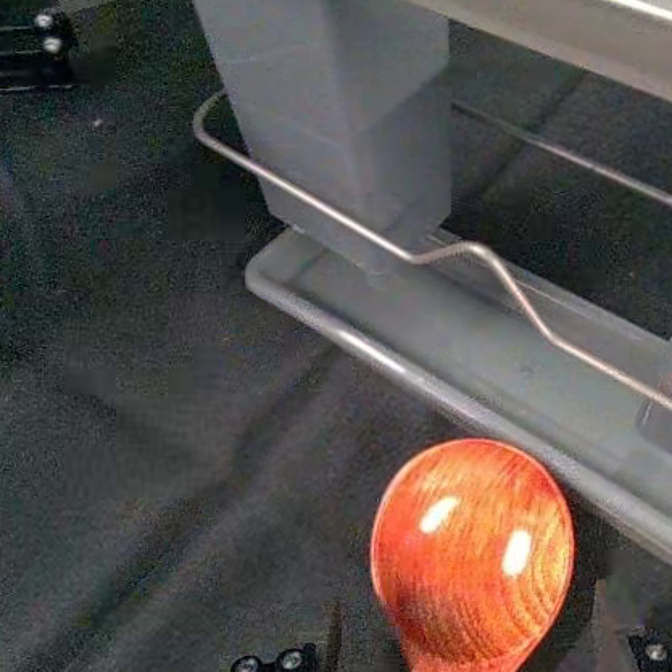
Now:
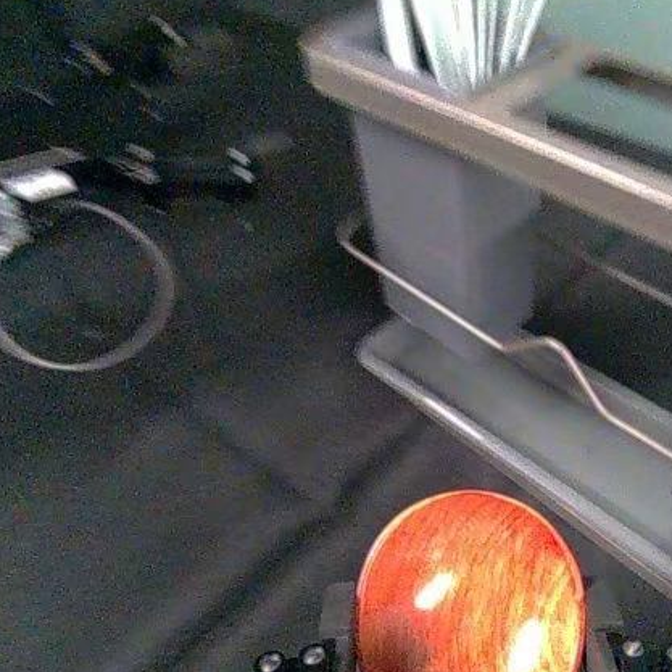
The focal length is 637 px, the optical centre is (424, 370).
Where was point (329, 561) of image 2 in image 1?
[230, 537]
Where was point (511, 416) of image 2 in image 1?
[437, 339]
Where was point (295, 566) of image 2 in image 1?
[187, 548]
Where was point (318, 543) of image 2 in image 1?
[213, 517]
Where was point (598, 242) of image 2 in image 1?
[529, 119]
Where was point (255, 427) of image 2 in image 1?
[126, 379]
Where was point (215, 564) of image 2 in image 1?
[86, 556]
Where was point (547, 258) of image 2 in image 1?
[469, 142]
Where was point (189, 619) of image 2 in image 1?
[58, 629]
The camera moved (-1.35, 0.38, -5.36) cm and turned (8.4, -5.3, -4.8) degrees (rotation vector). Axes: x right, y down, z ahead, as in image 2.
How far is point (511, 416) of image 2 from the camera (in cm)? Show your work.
Match in image 1: (437, 339)
Lens distortion: small
Without the rotation = (437, 339) rotated by (-8.4, 5.3, 4.8) degrees = (495, 436)
Parallax in y = 436 - 416 = 20 px
Pixels from centre = 436 - 370 = 66 px
Depth = (focal length * move down - pixels from centre * move ahead) / parallax = (637 * 0.38 - 66 * (-5.36)) / 20 = (242.06 - (-353.76)) / 20 = 595.82 / 20 = 29.8 cm
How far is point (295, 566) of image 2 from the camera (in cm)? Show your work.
Match in image 1: (187, 548)
Lens distortion: small
Without the rotation = (187, 548) rotated by (-8.4, 5.3, 4.8) degrees = (224, 627)
Parallax in x = 224 - 295 = -71 px
Pixels from centre = 224 - 424 = -200 px
Depth = (focal length * move right - pixels from centre * move ahead) / parallax = (637 * (-1.35) - (-200) * (-5.36)) / (-71) = (-859.95 - 1072) / (-71) = -1931.95 / (-71) = 27.2 cm
